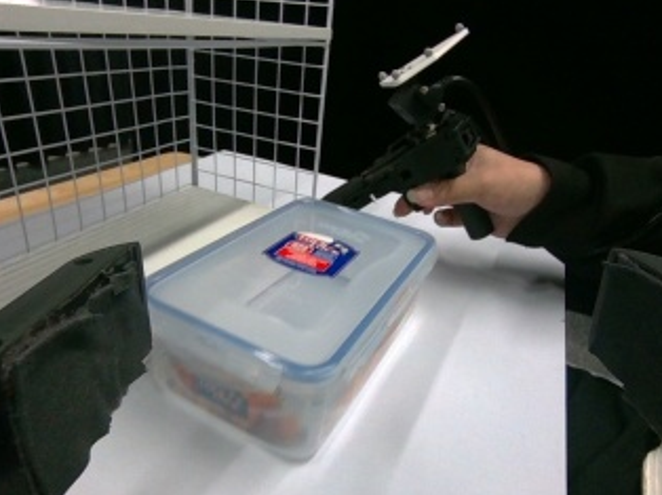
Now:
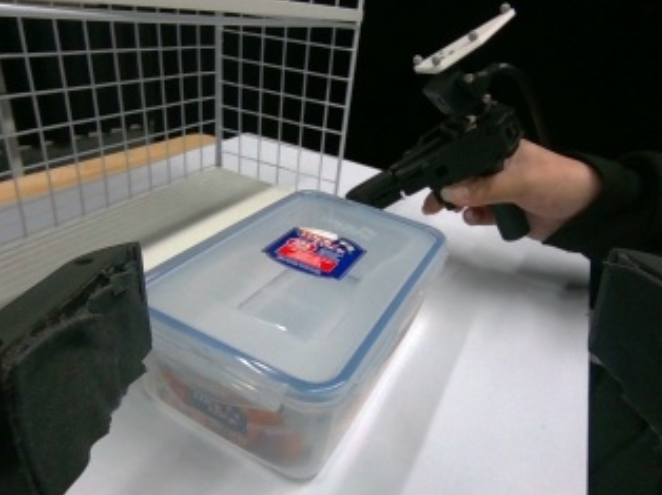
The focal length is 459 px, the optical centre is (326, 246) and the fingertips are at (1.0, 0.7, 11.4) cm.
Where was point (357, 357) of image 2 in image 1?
[347, 344]
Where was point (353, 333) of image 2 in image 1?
[344, 324]
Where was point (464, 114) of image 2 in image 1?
[425, 123]
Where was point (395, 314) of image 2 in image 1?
[384, 308]
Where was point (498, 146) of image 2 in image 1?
[456, 150]
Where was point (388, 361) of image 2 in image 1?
[381, 352]
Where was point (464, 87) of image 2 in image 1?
[421, 98]
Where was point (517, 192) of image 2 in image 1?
[476, 192]
